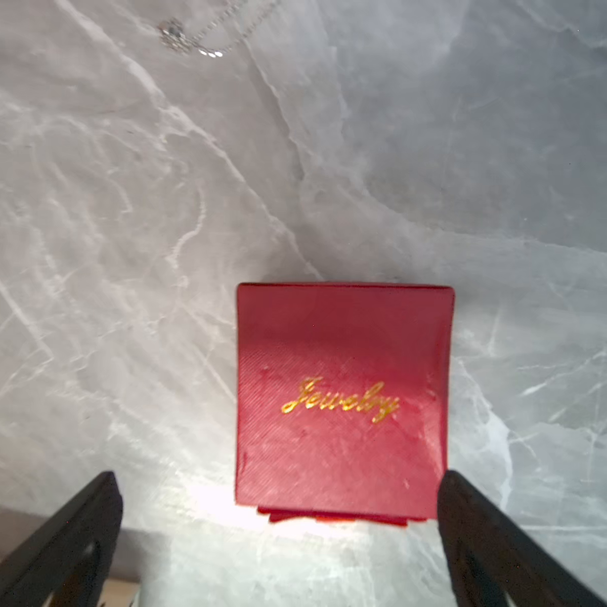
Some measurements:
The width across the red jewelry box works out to 3.2 inches.
